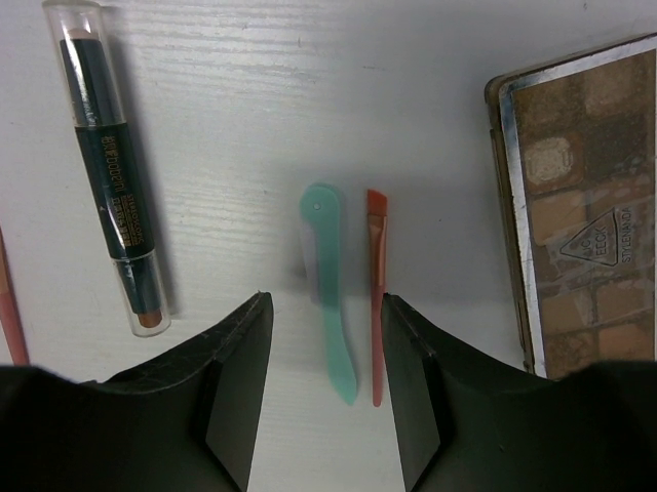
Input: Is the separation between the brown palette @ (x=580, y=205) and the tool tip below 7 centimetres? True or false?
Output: False.
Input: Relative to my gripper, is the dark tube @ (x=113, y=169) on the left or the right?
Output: Left.
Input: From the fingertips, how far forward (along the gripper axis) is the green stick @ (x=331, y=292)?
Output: 1.5 centimetres.
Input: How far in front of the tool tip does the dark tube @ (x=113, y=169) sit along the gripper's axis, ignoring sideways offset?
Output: 2.9 centimetres.
